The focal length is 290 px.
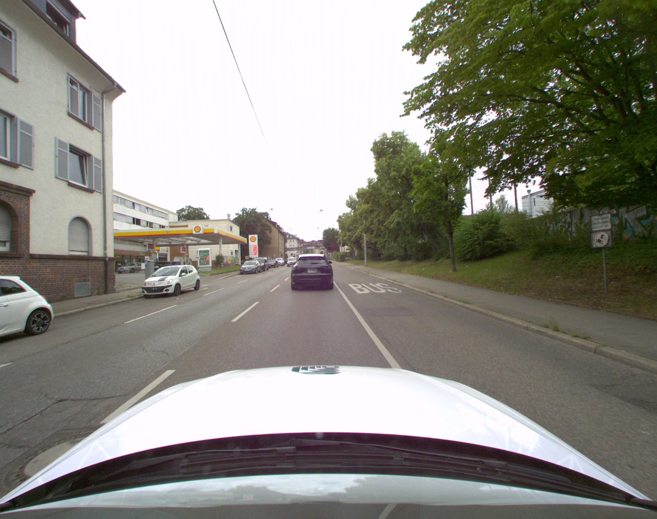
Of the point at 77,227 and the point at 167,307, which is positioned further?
the point at 77,227

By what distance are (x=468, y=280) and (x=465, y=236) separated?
5.72 m

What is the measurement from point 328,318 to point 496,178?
29.1 feet

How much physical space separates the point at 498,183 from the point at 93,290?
18.4m

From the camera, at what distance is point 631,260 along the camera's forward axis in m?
9.84

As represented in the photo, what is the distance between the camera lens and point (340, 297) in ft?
35.9

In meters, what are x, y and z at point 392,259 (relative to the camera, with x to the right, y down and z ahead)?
(7.87, -0.05, 37.23)

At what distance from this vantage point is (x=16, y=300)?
243 inches

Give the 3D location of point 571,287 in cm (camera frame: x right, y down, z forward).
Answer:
(695, 79, 886)

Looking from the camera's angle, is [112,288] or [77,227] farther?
[112,288]

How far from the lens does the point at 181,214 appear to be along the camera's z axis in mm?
71551

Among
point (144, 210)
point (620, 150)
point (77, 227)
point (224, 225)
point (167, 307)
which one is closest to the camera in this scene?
point (620, 150)

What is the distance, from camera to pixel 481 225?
18362 mm

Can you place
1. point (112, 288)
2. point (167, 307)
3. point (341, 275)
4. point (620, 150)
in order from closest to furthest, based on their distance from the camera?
1. point (620, 150)
2. point (167, 307)
3. point (112, 288)
4. point (341, 275)

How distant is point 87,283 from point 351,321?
13030 millimetres

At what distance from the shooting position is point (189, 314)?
27.5 ft

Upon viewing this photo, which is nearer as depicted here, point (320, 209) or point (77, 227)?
point (77, 227)

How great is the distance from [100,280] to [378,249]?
3157cm

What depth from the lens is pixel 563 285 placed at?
30.3 ft

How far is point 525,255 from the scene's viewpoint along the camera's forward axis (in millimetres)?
15510

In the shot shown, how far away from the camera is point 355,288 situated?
13977 mm

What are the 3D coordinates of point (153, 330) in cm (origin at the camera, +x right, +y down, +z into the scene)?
(-402, 161, 649)

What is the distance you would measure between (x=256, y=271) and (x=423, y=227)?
17515mm
